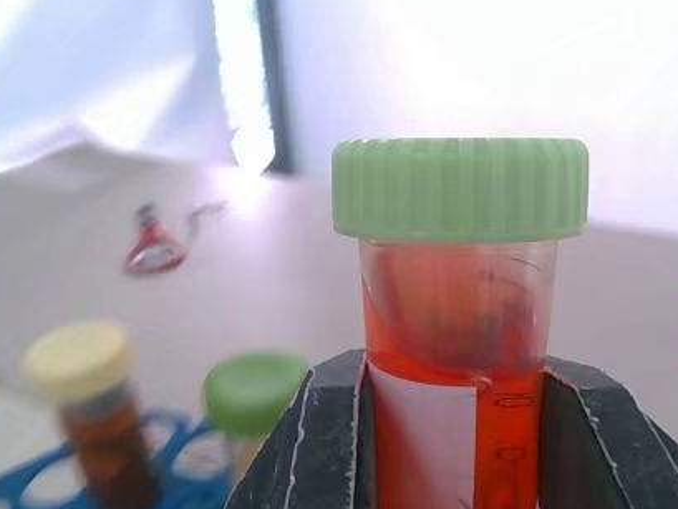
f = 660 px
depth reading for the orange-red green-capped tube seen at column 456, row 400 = 7.8 centimetres
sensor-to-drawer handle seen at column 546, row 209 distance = not in frame
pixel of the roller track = roller track not found
